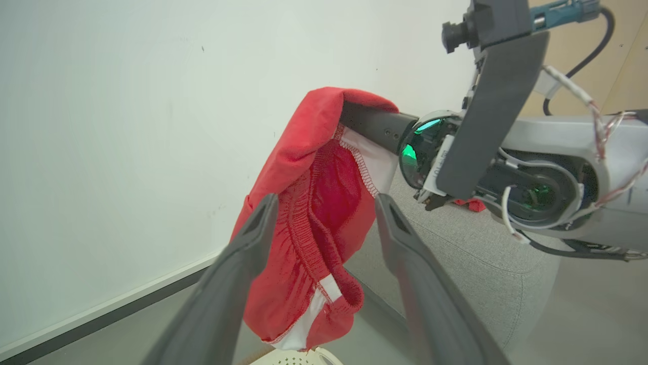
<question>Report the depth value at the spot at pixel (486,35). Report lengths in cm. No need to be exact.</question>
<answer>15 cm.</answer>
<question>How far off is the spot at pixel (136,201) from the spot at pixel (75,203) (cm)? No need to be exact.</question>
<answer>10 cm.</answer>
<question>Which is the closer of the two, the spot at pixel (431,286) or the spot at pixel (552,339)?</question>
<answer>The spot at pixel (431,286).</answer>
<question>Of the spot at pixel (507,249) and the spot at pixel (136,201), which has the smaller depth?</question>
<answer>The spot at pixel (507,249).</answer>
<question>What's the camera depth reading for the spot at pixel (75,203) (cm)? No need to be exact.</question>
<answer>44 cm.</answer>
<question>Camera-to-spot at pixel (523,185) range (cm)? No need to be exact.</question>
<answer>17 cm.</answer>
